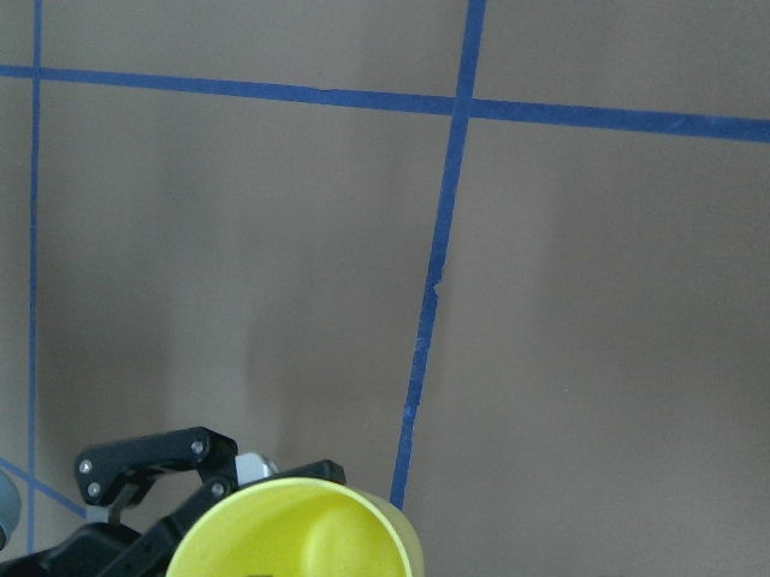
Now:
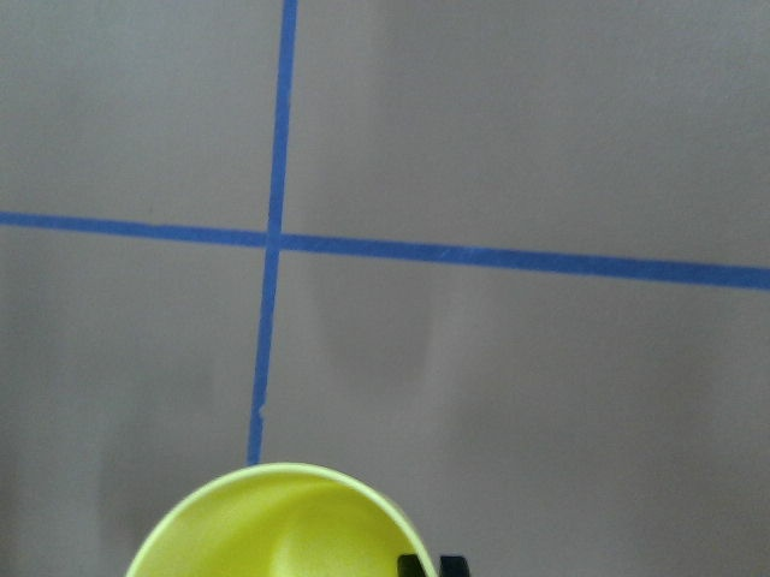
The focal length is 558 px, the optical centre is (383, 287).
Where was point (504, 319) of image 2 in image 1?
out of view
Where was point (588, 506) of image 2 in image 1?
out of view
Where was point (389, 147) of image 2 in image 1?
out of view
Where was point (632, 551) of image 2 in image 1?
out of view
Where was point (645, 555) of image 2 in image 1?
out of view
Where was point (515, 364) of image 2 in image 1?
out of view
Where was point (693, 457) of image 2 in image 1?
out of view
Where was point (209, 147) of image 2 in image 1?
out of view
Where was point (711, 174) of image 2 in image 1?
out of view
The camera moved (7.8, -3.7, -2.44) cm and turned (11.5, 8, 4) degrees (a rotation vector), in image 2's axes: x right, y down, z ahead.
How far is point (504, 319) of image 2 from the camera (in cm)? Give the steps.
Same point in image 1: out of view, so can't triangulate
Depth by eye ≈ 30.1 cm
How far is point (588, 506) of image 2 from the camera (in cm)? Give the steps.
Same point in image 1: out of view, so can't triangulate
Depth by eye ≈ 28.2 cm
